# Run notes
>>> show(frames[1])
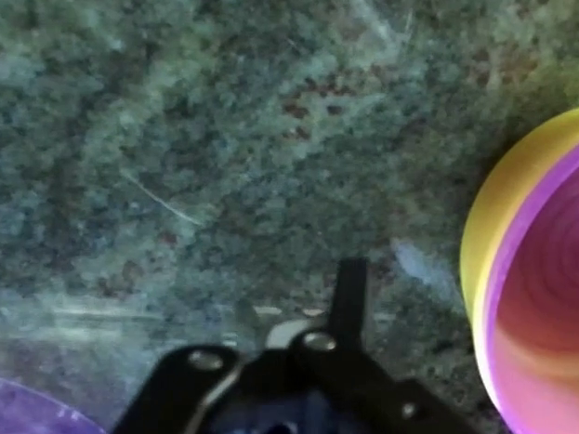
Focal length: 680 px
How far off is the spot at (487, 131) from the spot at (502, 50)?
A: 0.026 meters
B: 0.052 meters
A
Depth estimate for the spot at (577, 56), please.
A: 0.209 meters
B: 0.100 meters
A
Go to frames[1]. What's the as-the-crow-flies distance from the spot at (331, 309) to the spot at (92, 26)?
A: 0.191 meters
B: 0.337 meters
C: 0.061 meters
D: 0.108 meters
D
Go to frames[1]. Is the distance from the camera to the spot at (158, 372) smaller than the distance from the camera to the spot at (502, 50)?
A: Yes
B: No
A
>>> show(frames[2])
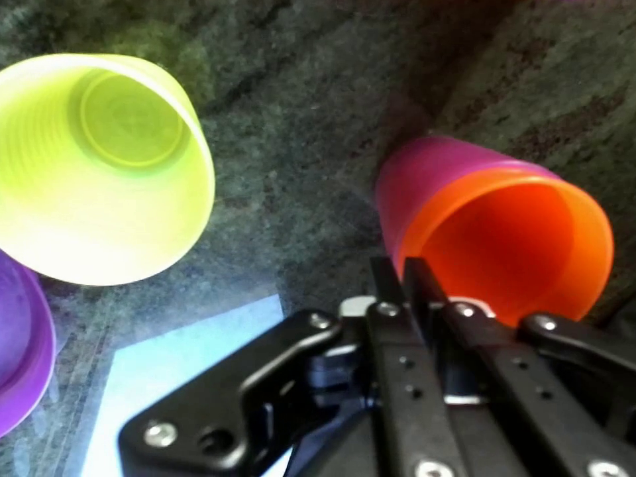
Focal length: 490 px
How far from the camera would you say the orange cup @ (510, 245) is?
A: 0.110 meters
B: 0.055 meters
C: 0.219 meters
C
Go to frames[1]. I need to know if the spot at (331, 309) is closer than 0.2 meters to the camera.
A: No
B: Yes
B
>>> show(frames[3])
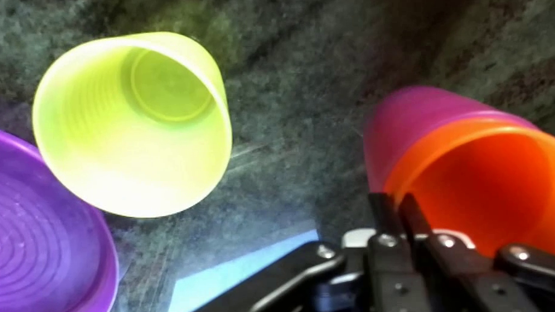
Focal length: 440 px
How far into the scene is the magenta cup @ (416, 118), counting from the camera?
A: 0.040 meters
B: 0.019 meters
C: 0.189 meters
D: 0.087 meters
C
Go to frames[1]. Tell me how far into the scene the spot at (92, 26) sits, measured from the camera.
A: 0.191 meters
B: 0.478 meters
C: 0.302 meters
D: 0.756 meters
A
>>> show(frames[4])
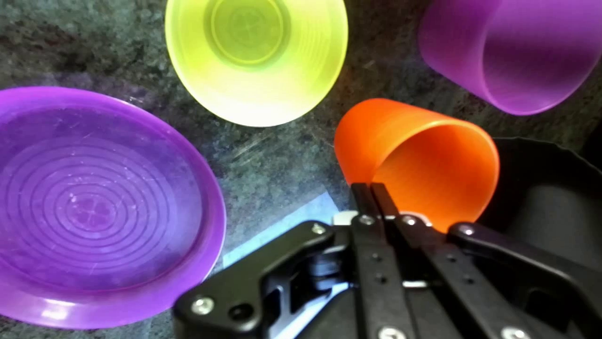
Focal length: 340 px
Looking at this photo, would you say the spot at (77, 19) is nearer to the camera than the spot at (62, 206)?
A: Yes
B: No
A
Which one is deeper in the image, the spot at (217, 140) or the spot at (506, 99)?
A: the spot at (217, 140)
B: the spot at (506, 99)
A
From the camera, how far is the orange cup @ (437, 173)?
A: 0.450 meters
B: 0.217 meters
B
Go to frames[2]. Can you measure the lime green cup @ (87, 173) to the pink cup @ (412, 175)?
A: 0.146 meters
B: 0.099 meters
A
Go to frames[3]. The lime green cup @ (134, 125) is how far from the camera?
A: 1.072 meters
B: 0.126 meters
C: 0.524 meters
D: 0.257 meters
D
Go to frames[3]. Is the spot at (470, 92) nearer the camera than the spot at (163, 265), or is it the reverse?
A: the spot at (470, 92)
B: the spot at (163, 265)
A
